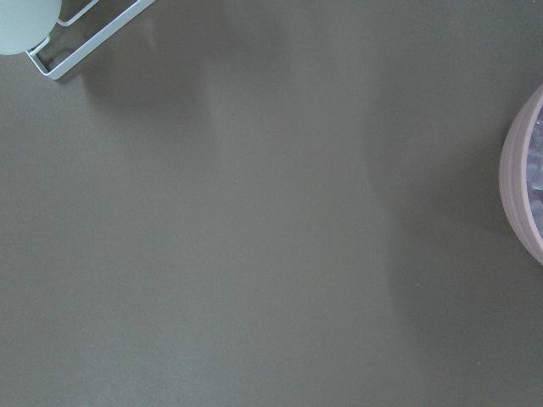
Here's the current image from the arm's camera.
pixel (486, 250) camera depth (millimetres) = 357
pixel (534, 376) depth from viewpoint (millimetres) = 359
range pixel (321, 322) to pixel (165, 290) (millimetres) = 149
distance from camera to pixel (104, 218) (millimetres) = 371
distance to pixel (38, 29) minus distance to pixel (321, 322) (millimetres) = -89
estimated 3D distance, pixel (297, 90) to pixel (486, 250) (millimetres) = 225
